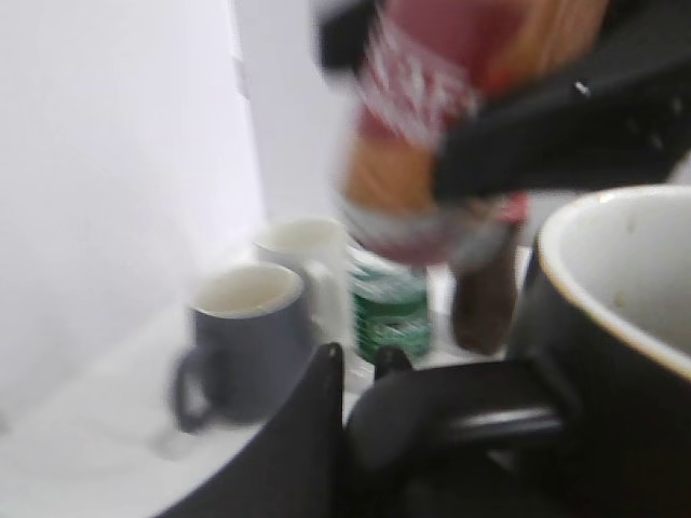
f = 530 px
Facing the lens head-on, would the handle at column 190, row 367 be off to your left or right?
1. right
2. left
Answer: 1
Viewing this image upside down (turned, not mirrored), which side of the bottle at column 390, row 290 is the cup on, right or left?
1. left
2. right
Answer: 2
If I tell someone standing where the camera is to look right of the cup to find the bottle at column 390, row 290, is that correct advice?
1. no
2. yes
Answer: 2
